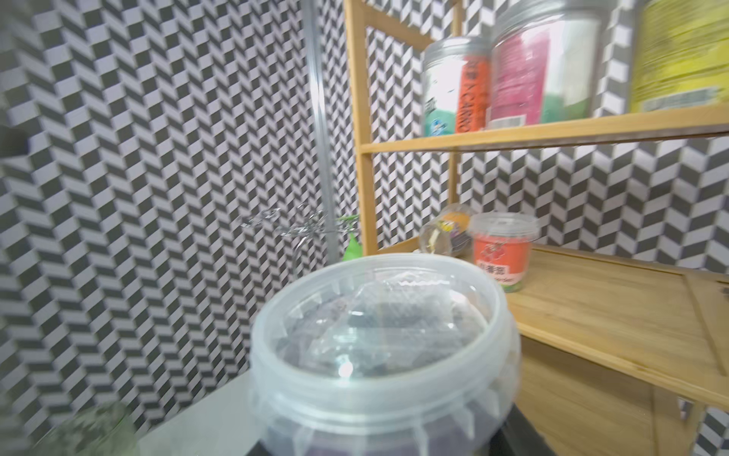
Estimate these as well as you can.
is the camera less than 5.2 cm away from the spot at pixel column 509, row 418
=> No
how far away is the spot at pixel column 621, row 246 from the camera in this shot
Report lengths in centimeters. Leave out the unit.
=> 41.8
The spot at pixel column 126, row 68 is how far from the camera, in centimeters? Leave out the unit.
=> 46.3
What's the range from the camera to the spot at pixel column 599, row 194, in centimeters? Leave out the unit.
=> 42.2
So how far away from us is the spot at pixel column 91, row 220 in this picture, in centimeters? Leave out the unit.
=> 45.5
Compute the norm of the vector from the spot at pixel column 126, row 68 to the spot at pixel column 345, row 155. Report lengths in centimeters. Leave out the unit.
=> 44.4
